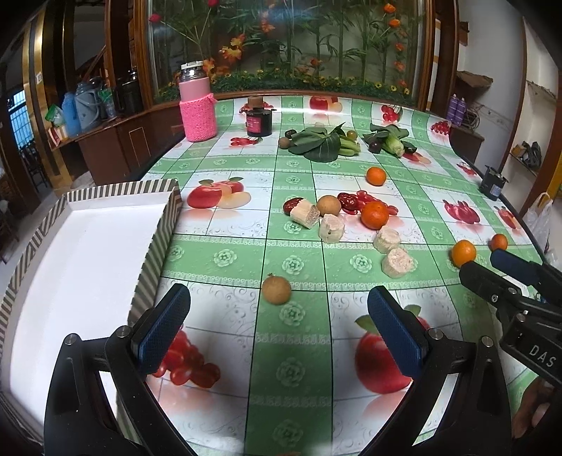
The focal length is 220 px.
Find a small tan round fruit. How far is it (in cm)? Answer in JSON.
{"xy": [276, 288], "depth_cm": 16.2}
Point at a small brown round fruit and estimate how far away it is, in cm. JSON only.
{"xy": [283, 141], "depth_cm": 38.1}
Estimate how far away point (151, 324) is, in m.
0.072
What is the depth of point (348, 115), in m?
0.516
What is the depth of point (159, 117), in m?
1.086
